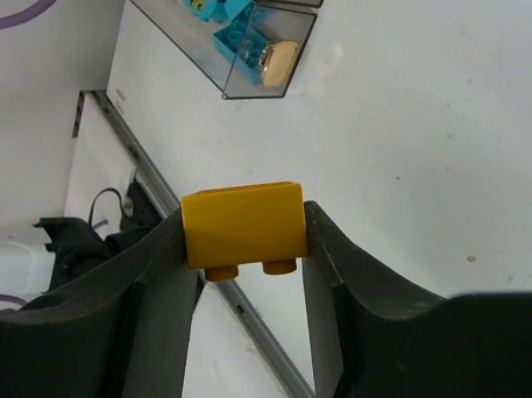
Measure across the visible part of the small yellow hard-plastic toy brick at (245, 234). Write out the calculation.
True size ≈ 1.9 cm
Endpoints: (240, 187), (248, 261)
Apparent size = √((248 − 240)² + (261 − 187)²) = 74 px
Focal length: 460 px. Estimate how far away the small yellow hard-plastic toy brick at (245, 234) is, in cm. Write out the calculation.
Depth = focal length × true size ÷ apparent size = 460 × 1.9 ÷ 74 = 11.8 cm
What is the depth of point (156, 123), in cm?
58.3
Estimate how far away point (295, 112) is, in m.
0.40
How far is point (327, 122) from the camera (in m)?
0.37
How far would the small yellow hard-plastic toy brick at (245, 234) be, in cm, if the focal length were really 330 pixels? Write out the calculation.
Depth = focal length × true size ÷ apparent size = 330 × 1.9 ÷ 74 = 8.5 cm
